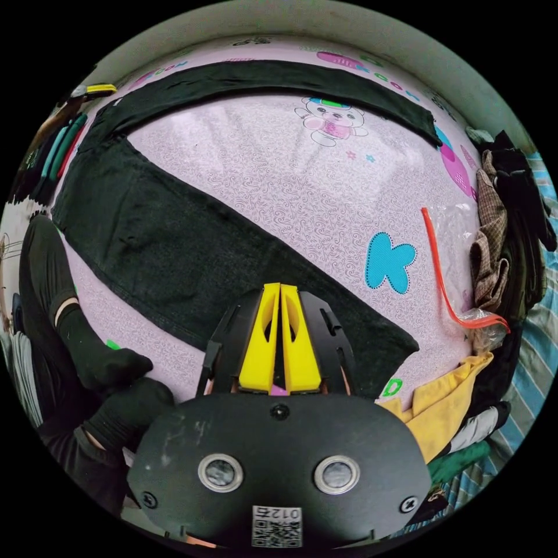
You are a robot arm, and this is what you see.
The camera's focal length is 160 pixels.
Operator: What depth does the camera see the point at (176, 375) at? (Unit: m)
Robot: Approx. 0.240 m.
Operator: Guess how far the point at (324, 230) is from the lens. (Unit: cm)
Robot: Approx. 22.3 cm.
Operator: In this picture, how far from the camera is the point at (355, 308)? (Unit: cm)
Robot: Approx. 22.8 cm.
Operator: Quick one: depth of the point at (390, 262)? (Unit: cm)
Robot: Approx. 22.8 cm.
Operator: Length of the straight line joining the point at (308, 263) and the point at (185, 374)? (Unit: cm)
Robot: Approx. 28.5 cm.
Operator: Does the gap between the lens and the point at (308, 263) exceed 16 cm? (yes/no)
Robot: Yes.
